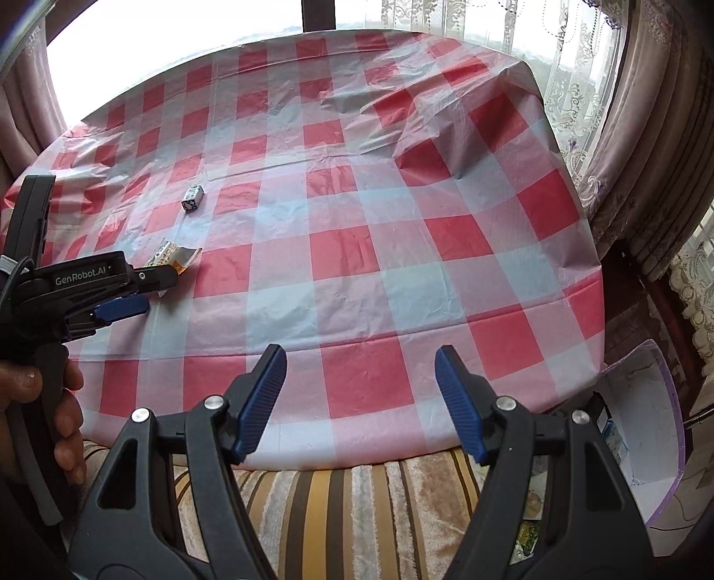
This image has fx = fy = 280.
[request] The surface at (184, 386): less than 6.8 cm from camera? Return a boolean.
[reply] False
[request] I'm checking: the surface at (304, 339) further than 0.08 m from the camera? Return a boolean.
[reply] True
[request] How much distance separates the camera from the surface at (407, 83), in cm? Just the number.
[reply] 31.8
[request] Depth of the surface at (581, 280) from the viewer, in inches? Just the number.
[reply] 8.0
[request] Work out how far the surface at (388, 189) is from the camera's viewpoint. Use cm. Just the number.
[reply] 29.3
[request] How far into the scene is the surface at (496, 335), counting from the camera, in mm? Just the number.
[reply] 193
